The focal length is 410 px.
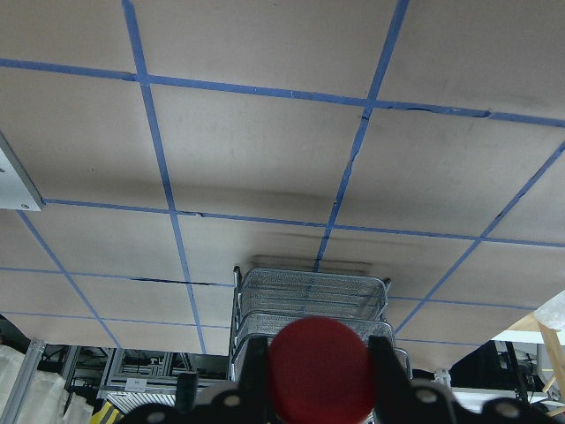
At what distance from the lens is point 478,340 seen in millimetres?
1008

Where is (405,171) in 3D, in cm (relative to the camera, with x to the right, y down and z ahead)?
(15.4, -5.3, 52.3)

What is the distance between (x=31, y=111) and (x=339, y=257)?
0.49 m

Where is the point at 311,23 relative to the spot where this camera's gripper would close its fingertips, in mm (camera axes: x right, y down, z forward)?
(11, -229, 209)

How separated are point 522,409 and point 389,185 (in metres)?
0.46

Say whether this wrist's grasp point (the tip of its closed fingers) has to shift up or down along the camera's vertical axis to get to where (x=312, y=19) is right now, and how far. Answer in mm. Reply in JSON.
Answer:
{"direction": "up", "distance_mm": 231}

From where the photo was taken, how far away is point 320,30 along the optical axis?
375 millimetres

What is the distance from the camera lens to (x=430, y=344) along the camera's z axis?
1.05 metres

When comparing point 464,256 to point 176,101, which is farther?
point 464,256

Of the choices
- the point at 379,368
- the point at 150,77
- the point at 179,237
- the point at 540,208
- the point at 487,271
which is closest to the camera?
the point at 379,368

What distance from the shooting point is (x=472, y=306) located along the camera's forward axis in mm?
845

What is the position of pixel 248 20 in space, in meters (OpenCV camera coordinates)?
(-0.033, -0.174, 0.369)

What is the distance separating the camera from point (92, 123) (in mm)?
477

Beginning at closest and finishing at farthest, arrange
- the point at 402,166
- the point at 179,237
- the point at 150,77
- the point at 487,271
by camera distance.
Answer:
the point at 150,77, the point at 402,166, the point at 179,237, the point at 487,271

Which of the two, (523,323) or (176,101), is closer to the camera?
(176,101)

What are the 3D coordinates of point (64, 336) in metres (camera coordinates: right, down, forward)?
(-0.597, 0.331, 1.104)

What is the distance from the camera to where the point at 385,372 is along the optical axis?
0.420ft

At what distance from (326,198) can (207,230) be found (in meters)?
0.20

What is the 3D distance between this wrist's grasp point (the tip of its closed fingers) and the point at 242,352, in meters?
0.56

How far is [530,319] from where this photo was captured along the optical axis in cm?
102.6

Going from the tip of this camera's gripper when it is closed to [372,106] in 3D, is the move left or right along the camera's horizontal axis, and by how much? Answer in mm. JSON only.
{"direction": "right", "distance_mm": 83}

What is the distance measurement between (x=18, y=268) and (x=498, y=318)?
0.99m

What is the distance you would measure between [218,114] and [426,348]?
888mm

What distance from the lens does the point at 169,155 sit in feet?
1.70

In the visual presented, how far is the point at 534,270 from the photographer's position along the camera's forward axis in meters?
0.72

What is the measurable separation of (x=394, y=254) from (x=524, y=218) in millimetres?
201

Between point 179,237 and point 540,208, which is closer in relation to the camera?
point 540,208
